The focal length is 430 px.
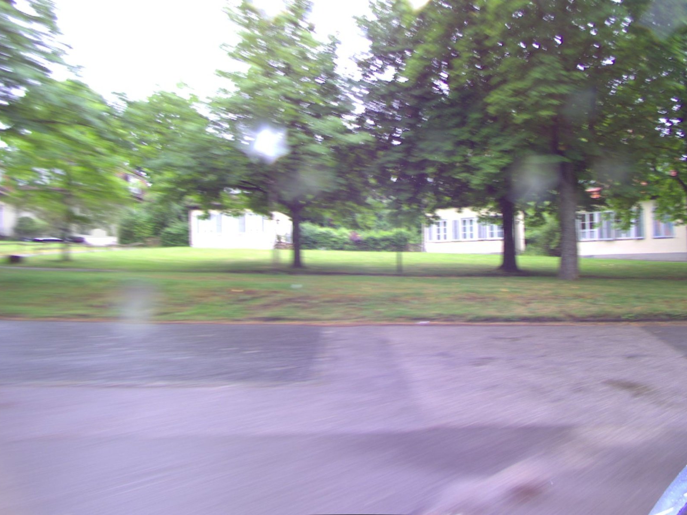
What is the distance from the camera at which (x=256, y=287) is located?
431 inches

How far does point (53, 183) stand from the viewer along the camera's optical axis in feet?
62.1

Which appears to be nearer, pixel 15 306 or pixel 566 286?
pixel 15 306

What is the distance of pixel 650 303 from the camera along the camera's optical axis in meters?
10.3

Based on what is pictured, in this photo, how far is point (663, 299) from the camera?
1050 cm

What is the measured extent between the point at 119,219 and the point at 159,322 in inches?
1334

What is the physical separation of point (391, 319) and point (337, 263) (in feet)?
33.9

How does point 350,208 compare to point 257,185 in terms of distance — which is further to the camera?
point 350,208

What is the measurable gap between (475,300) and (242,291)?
230 inches

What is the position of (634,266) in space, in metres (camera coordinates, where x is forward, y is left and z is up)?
(20.61, -14.46, -0.42)

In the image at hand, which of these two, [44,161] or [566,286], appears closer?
[566,286]

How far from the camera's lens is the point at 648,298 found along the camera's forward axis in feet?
34.6

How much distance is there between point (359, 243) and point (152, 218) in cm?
1923

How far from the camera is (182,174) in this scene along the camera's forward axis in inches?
634

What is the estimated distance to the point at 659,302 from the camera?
10.4 metres

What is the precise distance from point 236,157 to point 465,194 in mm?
11935

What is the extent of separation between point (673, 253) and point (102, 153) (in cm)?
3170

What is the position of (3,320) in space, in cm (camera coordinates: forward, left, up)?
(918, 707, -126)

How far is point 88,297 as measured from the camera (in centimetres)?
1074

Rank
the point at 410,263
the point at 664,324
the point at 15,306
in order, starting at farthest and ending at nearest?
the point at 410,263
the point at 15,306
the point at 664,324

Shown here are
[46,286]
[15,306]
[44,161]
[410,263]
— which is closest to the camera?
[15,306]

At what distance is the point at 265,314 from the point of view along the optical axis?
10.0m

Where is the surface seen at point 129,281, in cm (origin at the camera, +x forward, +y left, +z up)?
(1126, 551, -60)
